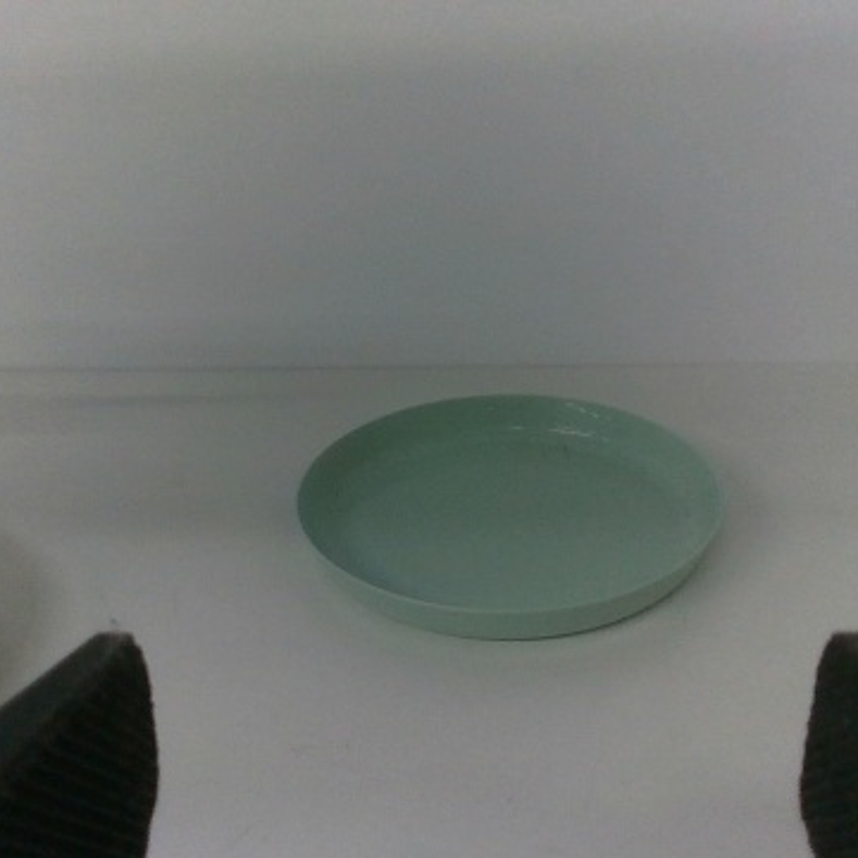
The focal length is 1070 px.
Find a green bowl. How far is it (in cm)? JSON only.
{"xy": [511, 513], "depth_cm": 49.4}
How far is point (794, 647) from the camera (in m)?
0.40
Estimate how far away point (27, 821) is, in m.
0.09
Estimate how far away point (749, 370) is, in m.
0.64
